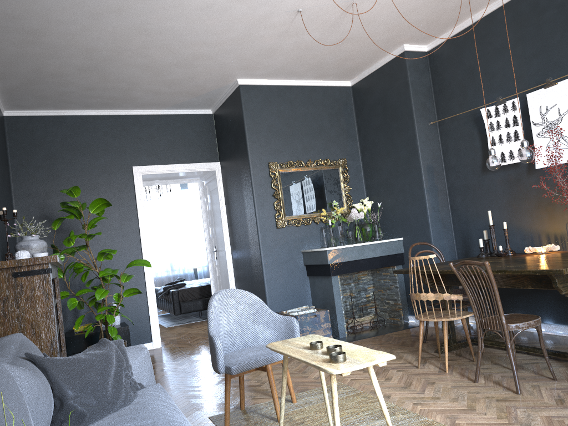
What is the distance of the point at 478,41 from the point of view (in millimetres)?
4708

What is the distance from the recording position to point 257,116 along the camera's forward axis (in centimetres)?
569

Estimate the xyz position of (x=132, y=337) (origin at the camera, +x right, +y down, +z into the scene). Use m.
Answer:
(-1.84, 1.42, 5.99)

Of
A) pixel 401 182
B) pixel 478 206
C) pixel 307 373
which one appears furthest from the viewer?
pixel 401 182

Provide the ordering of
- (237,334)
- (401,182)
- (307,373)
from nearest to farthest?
1. (237,334)
2. (307,373)
3. (401,182)

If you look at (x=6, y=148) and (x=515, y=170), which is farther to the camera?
(x=6, y=148)

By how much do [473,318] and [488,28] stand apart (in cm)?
285

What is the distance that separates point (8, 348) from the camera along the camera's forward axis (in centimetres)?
217

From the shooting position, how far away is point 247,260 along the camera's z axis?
236 inches

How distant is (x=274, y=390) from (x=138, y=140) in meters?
4.25

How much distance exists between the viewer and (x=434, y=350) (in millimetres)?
4205

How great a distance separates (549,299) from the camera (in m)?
4.29

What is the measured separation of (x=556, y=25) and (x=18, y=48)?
447 cm

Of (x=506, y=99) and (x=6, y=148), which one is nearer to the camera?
(x=506, y=99)

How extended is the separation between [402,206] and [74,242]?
137 inches

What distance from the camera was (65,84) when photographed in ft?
16.7

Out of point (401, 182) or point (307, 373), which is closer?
point (307, 373)

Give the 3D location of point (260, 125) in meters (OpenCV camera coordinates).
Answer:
(-0.27, -1.10, 5.70)

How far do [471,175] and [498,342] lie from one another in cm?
176

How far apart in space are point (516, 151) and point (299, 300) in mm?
2766

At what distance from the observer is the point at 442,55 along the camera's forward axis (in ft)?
16.9

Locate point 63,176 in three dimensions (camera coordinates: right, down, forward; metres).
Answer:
(-2.63, -0.53, 5.86)

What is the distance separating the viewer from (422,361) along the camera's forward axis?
3923 millimetres
